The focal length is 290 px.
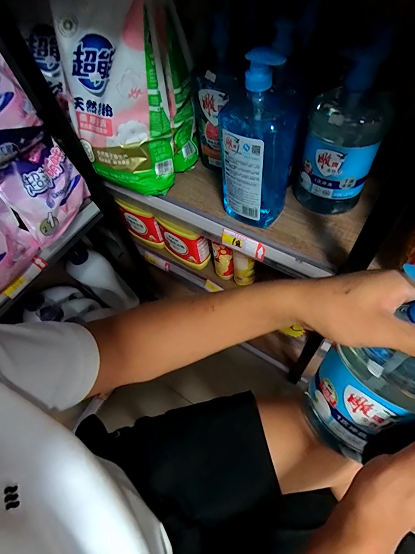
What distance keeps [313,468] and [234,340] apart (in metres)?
0.218

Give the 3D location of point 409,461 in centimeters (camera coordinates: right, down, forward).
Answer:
(15.8, 14.4, 22.2)

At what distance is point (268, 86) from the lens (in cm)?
37.9

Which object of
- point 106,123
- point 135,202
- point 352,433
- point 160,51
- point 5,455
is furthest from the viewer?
point 135,202

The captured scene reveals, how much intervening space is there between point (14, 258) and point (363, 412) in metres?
0.581

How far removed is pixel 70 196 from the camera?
569 mm

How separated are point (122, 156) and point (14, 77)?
185mm

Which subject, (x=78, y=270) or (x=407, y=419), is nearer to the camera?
(x=407, y=419)

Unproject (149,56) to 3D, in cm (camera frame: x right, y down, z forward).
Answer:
(-9.2, -34.8, 45.1)

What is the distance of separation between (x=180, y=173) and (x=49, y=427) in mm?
553

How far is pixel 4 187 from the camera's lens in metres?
0.471

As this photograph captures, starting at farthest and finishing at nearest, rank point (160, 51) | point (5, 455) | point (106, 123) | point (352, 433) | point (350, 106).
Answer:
point (106, 123)
point (160, 51)
point (350, 106)
point (352, 433)
point (5, 455)

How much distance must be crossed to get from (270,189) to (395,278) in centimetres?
29.1

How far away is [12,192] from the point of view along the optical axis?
1.587 feet

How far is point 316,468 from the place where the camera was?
36.9cm

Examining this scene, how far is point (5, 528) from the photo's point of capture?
19.7 cm

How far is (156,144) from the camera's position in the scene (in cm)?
55.4

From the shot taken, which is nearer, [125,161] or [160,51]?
[160,51]

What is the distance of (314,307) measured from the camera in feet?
0.804

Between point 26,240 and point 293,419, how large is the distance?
0.566 metres

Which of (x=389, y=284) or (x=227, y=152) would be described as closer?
(x=389, y=284)

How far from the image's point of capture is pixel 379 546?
235 millimetres

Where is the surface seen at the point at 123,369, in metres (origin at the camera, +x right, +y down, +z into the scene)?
(-0.096, 0.106, 0.331)
